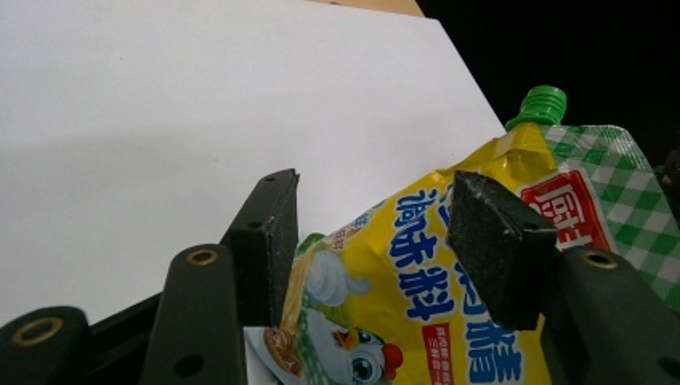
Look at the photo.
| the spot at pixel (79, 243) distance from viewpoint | 18.1 cm |
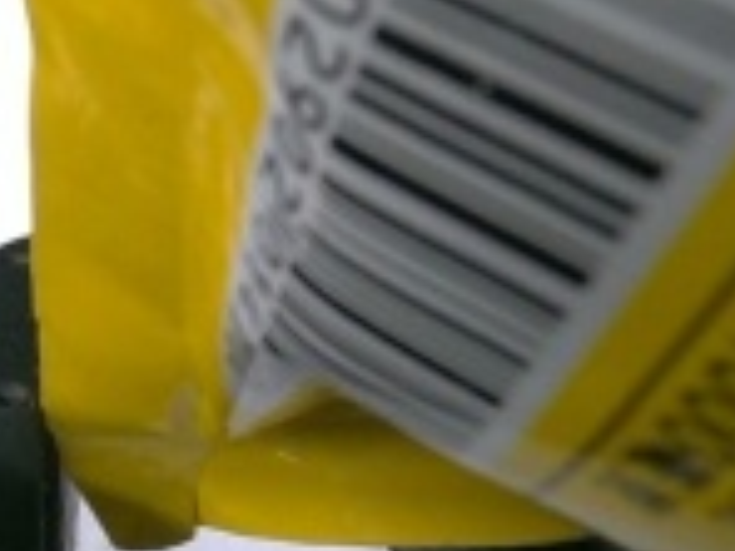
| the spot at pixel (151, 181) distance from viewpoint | 7.8 cm |
